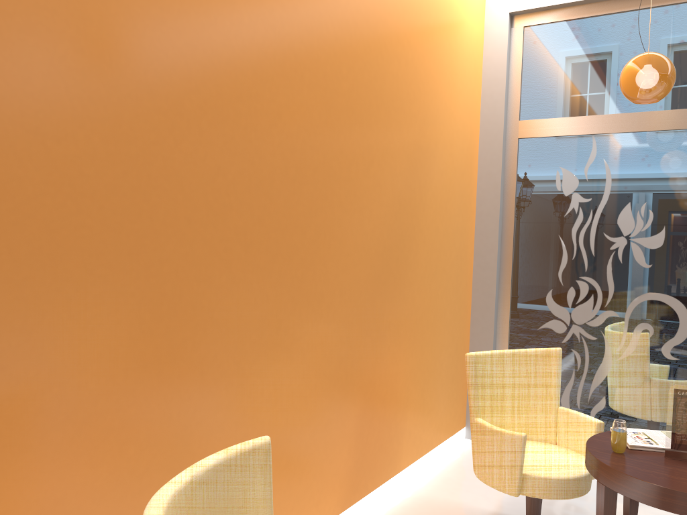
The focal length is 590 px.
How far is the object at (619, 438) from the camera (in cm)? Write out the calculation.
Edges: (618, 419), (618, 453)
Real size ~ 15.9 cm
Apparent size = 453 - 419 = 34 px
Distance = focal length * real size / apparent size = 590 * 15.9 / 34 = 275.9 cm
